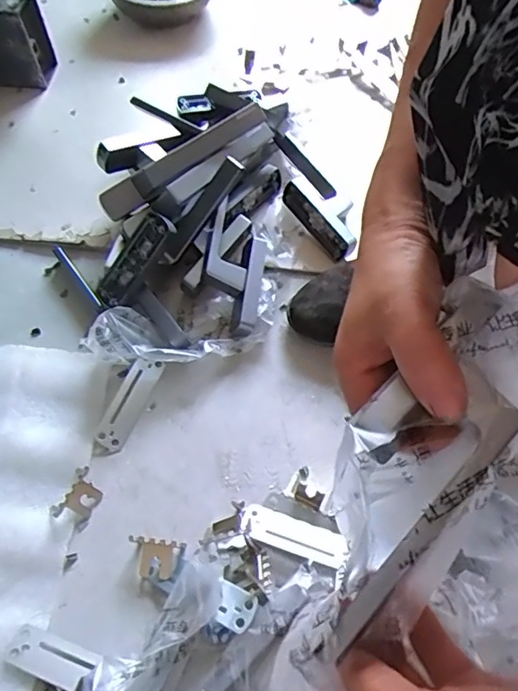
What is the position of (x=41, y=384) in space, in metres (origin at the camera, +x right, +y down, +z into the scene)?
(-0.200, 0.036, 0.490)

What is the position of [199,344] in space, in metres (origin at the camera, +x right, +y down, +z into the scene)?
(-0.056, -0.001, 0.503)

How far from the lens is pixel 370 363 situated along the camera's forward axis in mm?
276

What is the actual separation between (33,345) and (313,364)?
0.276m

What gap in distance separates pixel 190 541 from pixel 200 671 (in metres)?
0.091

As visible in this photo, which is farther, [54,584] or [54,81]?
[54,81]

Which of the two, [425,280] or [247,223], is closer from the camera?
[425,280]

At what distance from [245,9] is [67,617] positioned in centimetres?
83.5

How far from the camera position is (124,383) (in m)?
0.501

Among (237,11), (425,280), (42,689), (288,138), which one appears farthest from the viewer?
(237,11)

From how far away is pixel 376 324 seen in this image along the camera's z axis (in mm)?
265

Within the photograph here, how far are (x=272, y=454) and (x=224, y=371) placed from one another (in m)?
0.092

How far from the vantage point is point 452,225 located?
266 millimetres

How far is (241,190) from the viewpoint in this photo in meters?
0.568

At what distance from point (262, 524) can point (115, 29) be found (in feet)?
2.332

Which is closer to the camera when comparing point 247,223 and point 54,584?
point 54,584

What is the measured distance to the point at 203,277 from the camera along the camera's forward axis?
526mm

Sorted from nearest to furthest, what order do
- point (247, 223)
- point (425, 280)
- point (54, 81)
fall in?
point (425, 280)
point (247, 223)
point (54, 81)

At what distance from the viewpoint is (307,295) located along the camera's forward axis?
1.696 feet

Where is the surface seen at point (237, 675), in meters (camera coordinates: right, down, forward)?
(-0.015, 0.228, 0.369)

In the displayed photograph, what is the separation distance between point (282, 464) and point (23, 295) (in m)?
0.324

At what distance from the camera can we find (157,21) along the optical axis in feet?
2.465

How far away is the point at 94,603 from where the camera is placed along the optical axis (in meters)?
0.411
